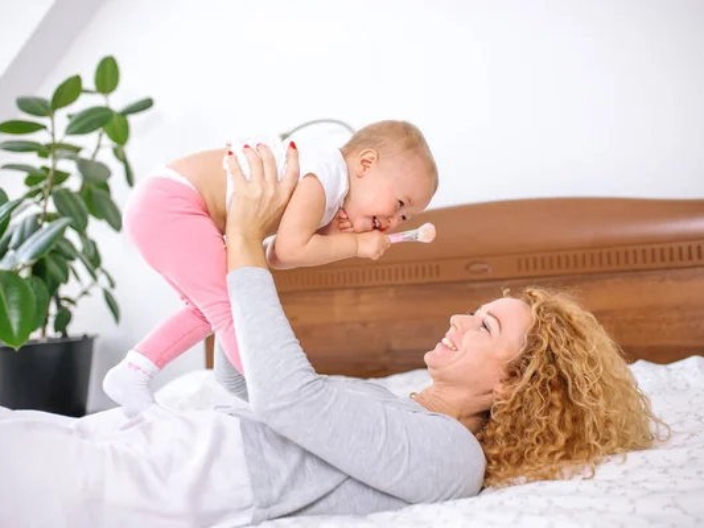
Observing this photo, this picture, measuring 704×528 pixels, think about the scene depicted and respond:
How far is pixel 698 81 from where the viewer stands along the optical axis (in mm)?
2028

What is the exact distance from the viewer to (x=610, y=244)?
78.1 inches

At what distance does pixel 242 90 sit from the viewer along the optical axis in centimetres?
278

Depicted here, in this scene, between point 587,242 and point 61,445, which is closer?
point 61,445

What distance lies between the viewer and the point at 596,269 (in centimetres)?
200

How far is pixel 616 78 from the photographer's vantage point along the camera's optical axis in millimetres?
2124

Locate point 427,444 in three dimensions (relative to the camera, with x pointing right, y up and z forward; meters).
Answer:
(0.11, -0.26, 0.97)

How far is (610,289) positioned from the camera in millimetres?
1983

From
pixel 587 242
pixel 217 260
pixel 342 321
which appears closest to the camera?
pixel 217 260

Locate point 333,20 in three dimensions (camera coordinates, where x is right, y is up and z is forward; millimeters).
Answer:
(-70, 926, 2604)

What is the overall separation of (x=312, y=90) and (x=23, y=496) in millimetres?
2041

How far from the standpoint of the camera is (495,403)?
1153mm

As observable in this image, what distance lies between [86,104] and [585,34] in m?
2.17

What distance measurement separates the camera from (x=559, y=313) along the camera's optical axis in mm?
1192

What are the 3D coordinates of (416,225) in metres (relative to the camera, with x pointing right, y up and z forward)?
(0.22, 0.13, 2.28)

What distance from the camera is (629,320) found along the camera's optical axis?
1955 millimetres

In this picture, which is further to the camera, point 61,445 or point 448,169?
point 448,169

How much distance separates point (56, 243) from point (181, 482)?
1.54 m

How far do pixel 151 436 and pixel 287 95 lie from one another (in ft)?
6.23

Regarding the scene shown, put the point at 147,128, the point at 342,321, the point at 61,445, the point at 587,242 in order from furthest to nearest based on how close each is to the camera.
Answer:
1. the point at 147,128
2. the point at 342,321
3. the point at 587,242
4. the point at 61,445

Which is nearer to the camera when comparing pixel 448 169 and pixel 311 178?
pixel 311 178

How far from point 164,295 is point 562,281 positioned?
1678mm

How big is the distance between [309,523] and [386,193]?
64 cm
